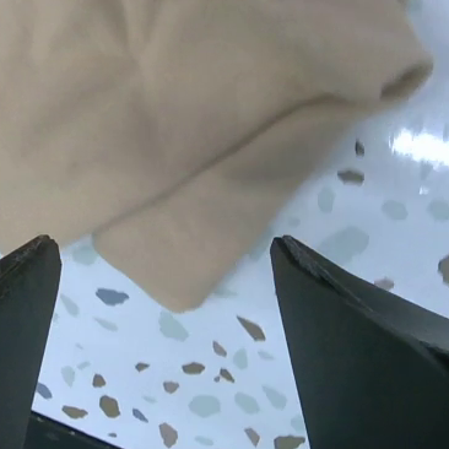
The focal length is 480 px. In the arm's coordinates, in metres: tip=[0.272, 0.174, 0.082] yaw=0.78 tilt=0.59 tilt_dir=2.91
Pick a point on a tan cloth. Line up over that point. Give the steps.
Tan cloth: at (126, 64)
Going straight down, the gripper lands at: (213, 178)
Offset right in the picture ≈ -0.035 m
Offset up in the picture ≈ 0.046 m
Picture right, in the arm's axes = (cos(yaw), sin(yaw)) = (cos(0.78), sin(0.78)) = (0.711, 0.703)
Picture up, in the arm's axes = (-sin(yaw), cos(yaw)) = (-0.703, 0.711)
Move = offset right × picture right + offset up × picture up = -0.035 × (0.711, 0.703) + 0.046 × (-0.703, 0.711) = (-0.057, 0.008) m
New position = tip + move = (0.272, 0.174) + (-0.057, 0.008) = (0.215, 0.182) m
Length of the move = √((-0.057)² + 0.008²) = 0.058 m
Already lined up (within 0.02 m)? 0.058 ≥ 0.02, so no
